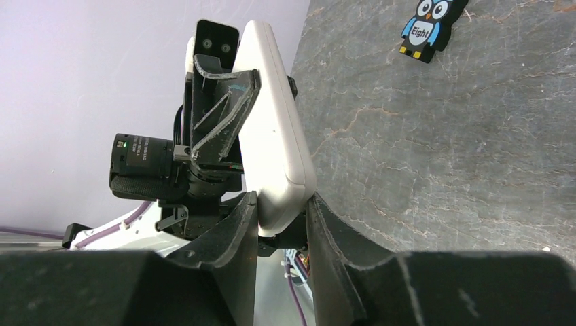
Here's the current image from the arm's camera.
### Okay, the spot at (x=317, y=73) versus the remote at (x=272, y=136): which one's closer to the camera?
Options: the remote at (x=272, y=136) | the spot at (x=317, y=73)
the remote at (x=272, y=136)

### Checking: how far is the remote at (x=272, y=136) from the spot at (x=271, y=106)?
1.6cm

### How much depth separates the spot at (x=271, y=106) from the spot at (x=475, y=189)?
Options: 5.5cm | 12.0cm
12.0cm

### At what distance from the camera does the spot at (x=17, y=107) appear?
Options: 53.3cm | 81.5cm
53.3cm

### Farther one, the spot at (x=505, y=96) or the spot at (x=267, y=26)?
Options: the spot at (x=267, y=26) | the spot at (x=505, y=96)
the spot at (x=505, y=96)

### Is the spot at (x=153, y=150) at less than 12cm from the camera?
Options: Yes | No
No

